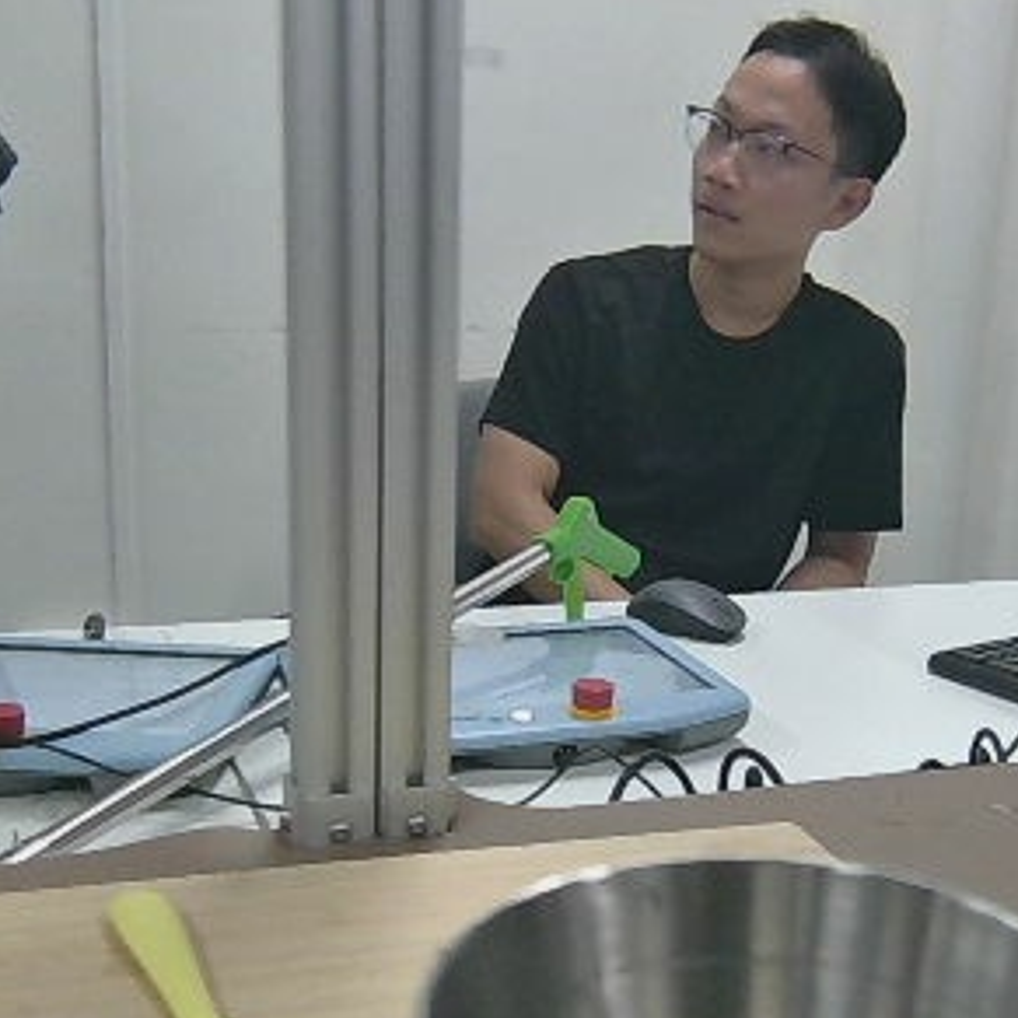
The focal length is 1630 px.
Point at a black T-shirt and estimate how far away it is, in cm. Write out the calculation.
Pixel: (711, 446)
Edges: (492, 402), (900, 434)
Apparent size = √((900 − 492)² + (434 − 402)²) = 409 px
Real size ≈ 46.9 cm
Distance = focal length × real size / apparent size = 1630 × 46.9 / 409 = 186.9 cm
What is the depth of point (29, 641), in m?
1.148
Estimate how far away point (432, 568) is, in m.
0.644
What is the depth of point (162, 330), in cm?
243.7
